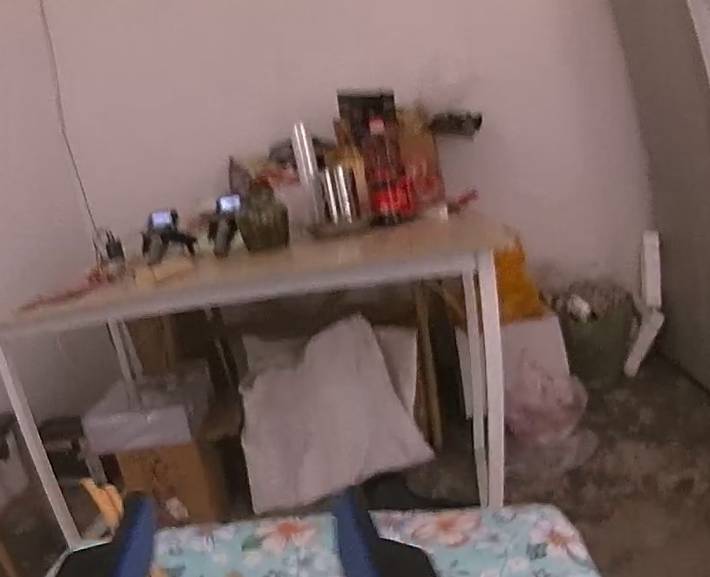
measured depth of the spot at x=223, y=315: 2.17 meters
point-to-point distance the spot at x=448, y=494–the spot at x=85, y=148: 2.13 meters
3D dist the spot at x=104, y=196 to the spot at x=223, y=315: 0.82 meters
